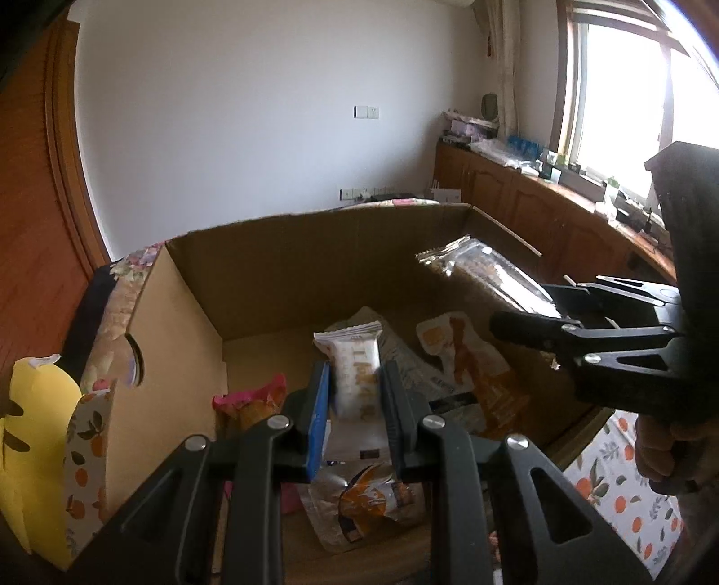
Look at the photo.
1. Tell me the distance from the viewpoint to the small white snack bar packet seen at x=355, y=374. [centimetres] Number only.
11.3
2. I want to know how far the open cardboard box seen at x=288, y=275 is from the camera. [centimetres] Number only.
24.5
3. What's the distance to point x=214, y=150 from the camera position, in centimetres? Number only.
133.5
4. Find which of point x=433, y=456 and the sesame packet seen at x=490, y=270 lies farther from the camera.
sesame packet seen at x=490, y=270
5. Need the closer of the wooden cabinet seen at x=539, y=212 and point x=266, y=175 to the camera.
wooden cabinet seen at x=539, y=212
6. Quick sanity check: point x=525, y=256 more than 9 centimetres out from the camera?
yes
